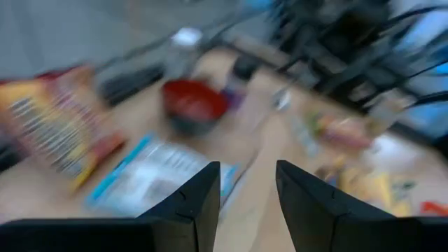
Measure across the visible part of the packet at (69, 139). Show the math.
Real size ≈ 11.8 cm
Endpoints: (38, 76), (87, 176)
Size in the image = √((87 - 38)² + (176 - 76)²) = 111 px
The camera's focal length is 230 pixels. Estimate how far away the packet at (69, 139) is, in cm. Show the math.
Distance from the camera = focal length · real size / size in the image = 230 · 11.8 / 111 = 24.5 cm
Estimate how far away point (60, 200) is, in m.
0.250
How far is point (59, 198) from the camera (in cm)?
25.0
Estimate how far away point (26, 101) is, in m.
0.210
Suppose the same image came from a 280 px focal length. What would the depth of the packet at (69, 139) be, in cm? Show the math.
Distance from the camera = focal length · real size / size in the image = 280 · 11.8 / 111 = 29.8 cm
